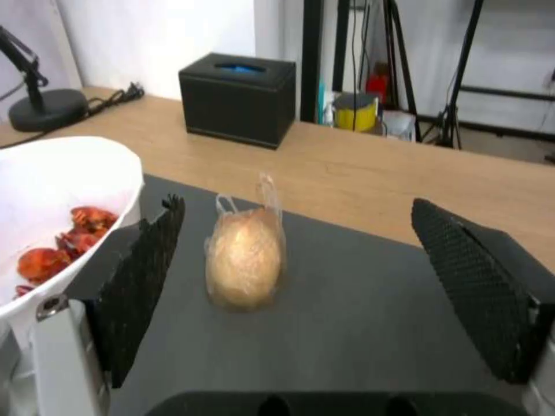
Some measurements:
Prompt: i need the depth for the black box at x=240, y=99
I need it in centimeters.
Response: Approx. 50.3 cm

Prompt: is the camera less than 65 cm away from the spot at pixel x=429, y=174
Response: Yep

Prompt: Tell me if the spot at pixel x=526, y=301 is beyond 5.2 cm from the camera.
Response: Yep

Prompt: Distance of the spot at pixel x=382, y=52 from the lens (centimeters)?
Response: Approx. 246.9 cm

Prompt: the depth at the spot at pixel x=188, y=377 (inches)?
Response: Approx. 9.8 in

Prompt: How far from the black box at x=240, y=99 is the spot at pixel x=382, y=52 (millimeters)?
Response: Approx. 2371 mm

